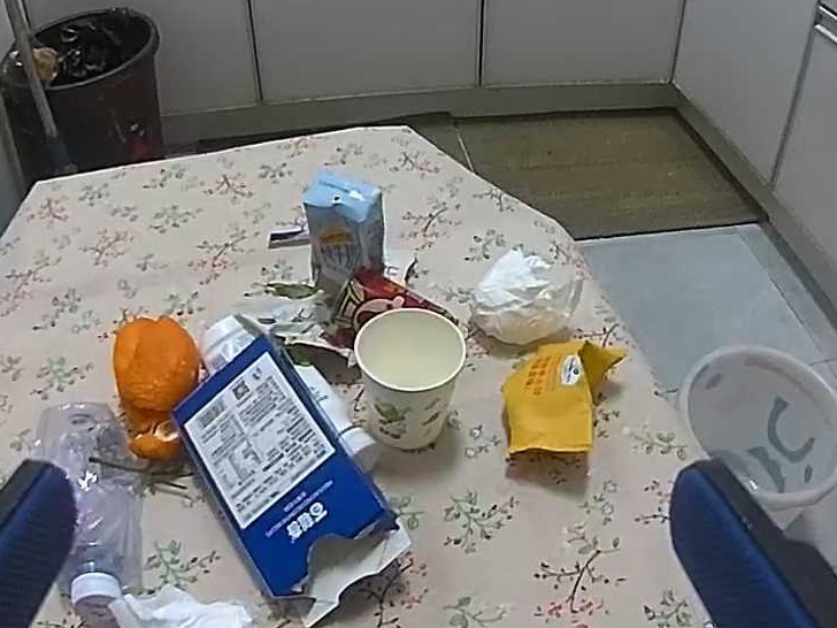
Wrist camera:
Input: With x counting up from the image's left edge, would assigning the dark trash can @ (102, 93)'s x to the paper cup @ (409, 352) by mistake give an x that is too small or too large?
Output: Too small.
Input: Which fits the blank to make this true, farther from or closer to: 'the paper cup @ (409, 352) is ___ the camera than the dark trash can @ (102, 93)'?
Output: Closer to.
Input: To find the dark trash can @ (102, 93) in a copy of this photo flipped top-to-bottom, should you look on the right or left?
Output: Left.
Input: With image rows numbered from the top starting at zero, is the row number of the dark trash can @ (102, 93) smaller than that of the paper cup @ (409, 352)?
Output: Yes.
